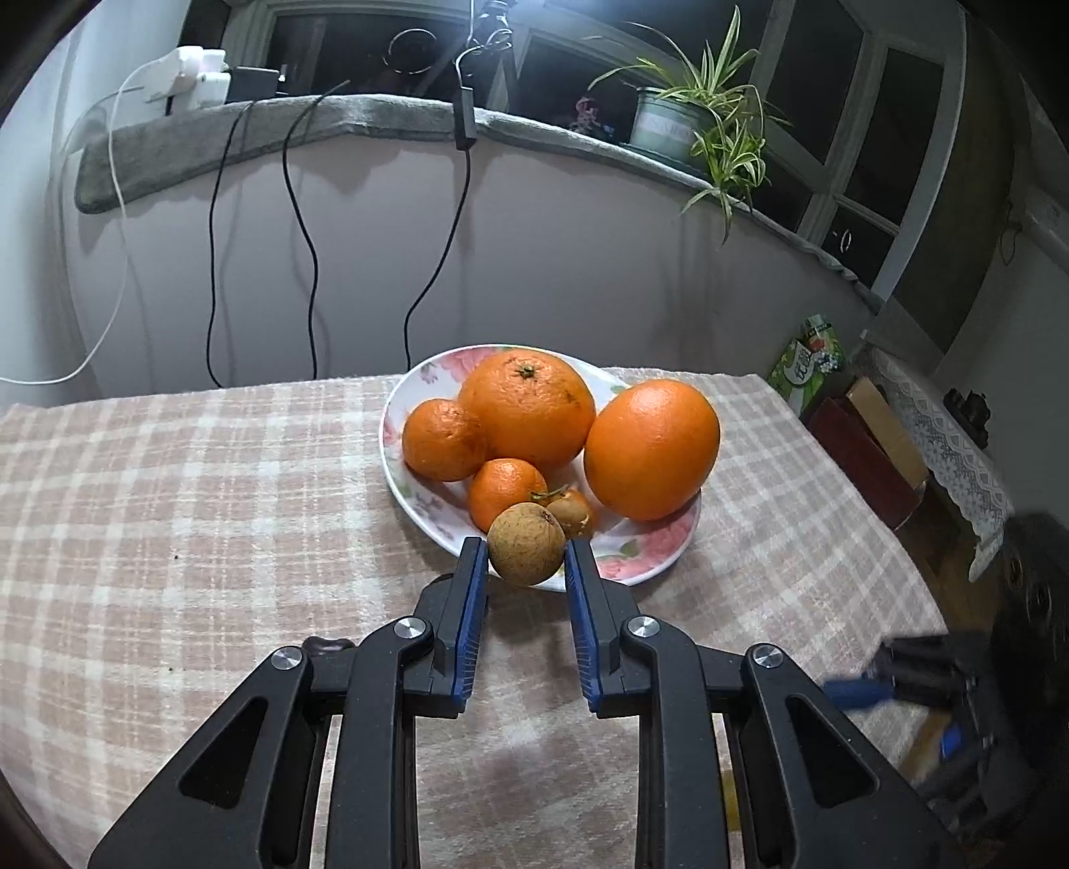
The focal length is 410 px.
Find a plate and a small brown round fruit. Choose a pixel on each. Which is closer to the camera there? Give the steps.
Plate: pixel (633, 553), depth ≈ 18.5 cm
Small brown round fruit: pixel (525, 541), depth ≈ 11.6 cm
Depths: 11.6 < 18.5
Closer to the camera: small brown round fruit
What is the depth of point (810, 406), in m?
0.70
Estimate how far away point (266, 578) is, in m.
0.15
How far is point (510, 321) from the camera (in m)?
0.49
